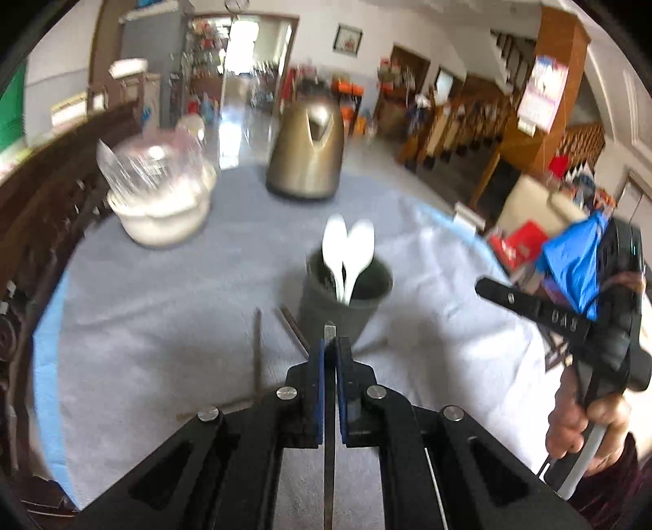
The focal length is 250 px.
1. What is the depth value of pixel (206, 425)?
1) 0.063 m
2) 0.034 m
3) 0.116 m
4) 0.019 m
1)
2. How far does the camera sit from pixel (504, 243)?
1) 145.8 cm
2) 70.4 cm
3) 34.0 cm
1)
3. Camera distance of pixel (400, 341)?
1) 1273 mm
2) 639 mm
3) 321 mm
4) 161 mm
3)
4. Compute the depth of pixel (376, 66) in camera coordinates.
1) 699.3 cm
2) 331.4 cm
2)
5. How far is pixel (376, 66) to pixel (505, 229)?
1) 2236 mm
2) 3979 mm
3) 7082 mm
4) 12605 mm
2)
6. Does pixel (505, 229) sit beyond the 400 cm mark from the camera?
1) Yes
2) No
2)
